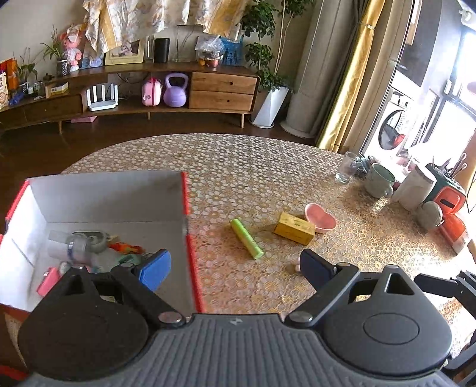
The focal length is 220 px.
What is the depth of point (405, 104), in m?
1.594
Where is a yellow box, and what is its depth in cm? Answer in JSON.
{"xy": [294, 228], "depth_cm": 38.2}
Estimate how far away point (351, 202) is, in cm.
52.6
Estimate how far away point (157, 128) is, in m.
1.619
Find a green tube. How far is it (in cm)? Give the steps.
Position in the image: (247, 238)
Edge pixels: (231, 219), (260, 258)
Apparent span = sqrt((260 - 231)^2 + (258 - 219)^2) = 49 px
True span ≈ 8.5 cm
Distance = focal length * true span / apparent span = 220 * 8.5 / 49 = 38.2 cm
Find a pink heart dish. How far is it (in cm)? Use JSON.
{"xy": [323, 219], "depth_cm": 44.5}
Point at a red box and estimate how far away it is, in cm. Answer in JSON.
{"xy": [183, 198], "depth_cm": 28.0}
